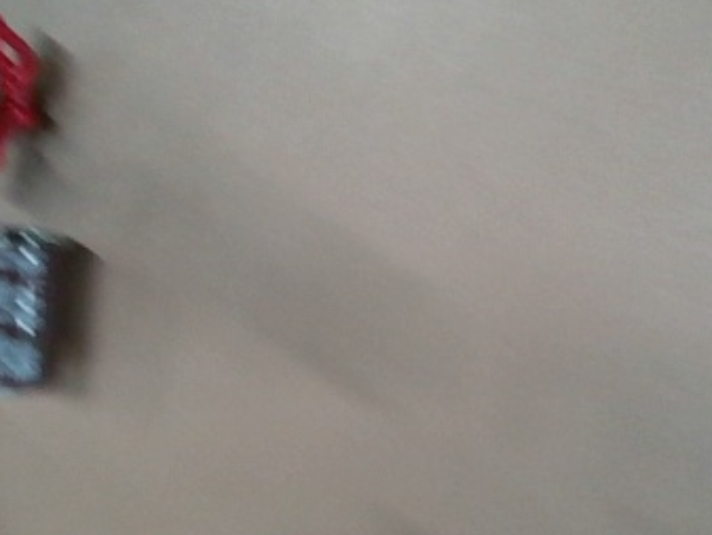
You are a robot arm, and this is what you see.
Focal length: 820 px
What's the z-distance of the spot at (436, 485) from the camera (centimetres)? I'd estimate 24.9 centimetres.
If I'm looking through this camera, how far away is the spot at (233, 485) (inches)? It's 10.4 inches away.
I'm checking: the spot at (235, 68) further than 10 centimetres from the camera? yes
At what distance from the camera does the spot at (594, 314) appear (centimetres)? It's 23.0 centimetres away.
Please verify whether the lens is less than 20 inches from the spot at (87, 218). yes
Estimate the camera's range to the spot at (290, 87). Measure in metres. The camera is 0.240 metres from the spot at (290, 87).
